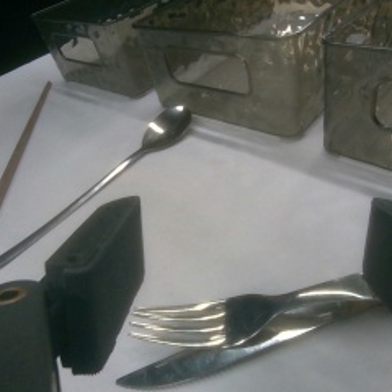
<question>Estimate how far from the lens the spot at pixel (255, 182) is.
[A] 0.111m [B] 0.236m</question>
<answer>[B] 0.236m</answer>
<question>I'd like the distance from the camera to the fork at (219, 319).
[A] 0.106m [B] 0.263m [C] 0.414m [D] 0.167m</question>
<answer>[D] 0.167m</answer>
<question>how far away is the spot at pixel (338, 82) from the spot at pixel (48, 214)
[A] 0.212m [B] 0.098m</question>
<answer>[A] 0.212m</answer>
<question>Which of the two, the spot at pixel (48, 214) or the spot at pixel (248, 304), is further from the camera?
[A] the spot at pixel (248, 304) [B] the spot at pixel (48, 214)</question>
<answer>[B] the spot at pixel (48, 214)</answer>
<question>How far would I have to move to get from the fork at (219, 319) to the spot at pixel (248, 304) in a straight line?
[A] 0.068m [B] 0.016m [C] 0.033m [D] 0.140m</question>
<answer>[B] 0.016m</answer>
